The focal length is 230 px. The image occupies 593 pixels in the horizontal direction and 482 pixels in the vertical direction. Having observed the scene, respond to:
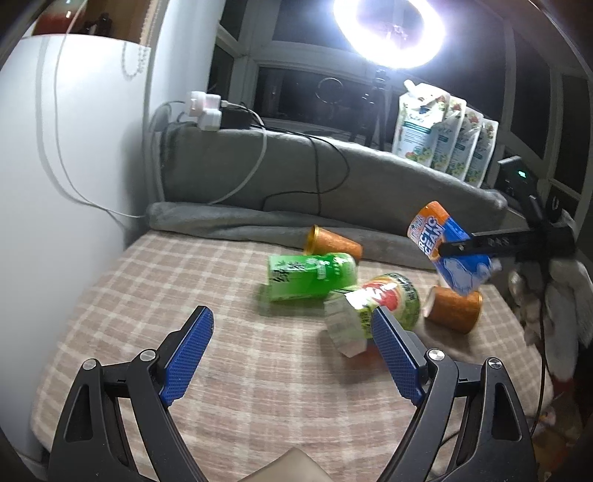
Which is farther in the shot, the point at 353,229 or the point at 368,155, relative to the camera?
the point at 353,229

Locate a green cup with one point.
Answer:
(311, 276)

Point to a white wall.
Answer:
[55,185]

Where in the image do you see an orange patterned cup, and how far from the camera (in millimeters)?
[331, 242], 350 millimeters

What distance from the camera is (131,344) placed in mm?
196

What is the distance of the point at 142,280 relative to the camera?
11.30 inches

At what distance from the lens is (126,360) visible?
0.176 metres

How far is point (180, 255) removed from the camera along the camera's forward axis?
0.352 m

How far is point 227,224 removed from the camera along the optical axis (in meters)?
0.406

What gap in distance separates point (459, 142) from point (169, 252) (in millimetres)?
721

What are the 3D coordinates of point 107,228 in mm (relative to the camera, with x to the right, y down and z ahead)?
(-351, -33, 326)

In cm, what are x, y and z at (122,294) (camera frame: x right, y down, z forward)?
(-24.4, 6.8, 25.5)

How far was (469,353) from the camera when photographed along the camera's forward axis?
0.243m

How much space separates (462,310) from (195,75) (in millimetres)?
812

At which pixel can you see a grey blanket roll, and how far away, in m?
(258,218), 0.415 m

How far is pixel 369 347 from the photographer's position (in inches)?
8.38

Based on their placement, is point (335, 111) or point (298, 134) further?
point (335, 111)

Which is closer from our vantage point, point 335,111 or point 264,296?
point 264,296

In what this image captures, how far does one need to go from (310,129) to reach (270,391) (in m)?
1.154

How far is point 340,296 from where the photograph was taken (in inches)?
9.26

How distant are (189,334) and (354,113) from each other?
1229mm
